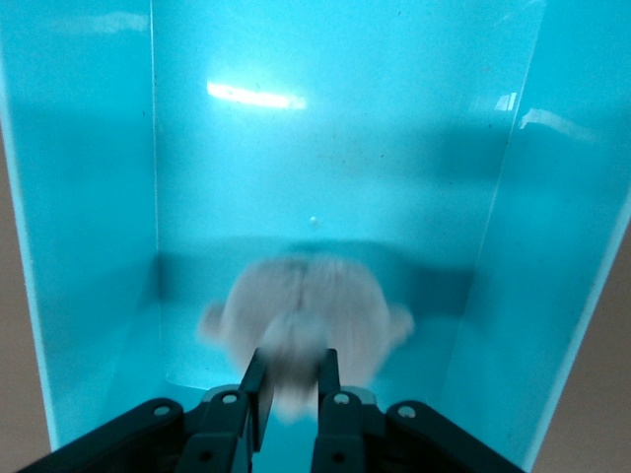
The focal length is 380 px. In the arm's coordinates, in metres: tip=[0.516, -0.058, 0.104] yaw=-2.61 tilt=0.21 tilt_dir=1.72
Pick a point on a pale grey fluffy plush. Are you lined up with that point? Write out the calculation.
Pale grey fluffy plush: pixel (297, 305)
Spot straight below the gripper: (294, 385)
Offset right in the image ≈ -0.002 m
Offset up in the image ≈ 0.022 m
Image right, in the arm's axes = (cos(yaw), sin(yaw)) = (cos(-2.61), sin(-2.61)) = (-0.862, -0.507)
Image up, in the arm's axes = (-sin(yaw), cos(yaw)) = (0.507, -0.862)
Move = offset right · image right + offset up · image up = -0.002 · (-0.862, -0.507) + 0.022 · (0.507, -0.862) = (0.013, -0.018) m
New position = tip + move = (0.516, -0.058) + (0.013, -0.018) = (0.529, -0.076) m
Distance to move = √(0.013² + (-0.018)²) = 0.022 m
Lined up (within 0.02 m)? 0.022 ≥ 0.02, so no
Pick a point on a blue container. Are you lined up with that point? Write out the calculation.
Blue container: pixel (441, 143)
Spot straight below the gripper: (294, 385)
Offset right in the image ≈ 0.078 m
Offset up in the image ≈ 0.097 m
Image right, in the arm's axes = (cos(yaw), sin(yaw)) = (cos(-2.61), sin(-2.61)) = (-0.862, -0.507)
Image up, in the arm's axes = (-sin(yaw), cos(yaw)) = (0.507, -0.862)
Move = offset right · image right + offset up · image up = 0.078 · (-0.862, -0.507) + 0.097 · (0.507, -0.862) = (-0.018, -0.123) m
New position = tip + move = (0.516, -0.058) + (-0.018, -0.123) = (0.498, -0.181) m
Distance to move = √((-0.018)² + (-0.123)²) = 0.124 m
Lined up (within 0.02 m)? 0.124 ≥ 0.02, so no
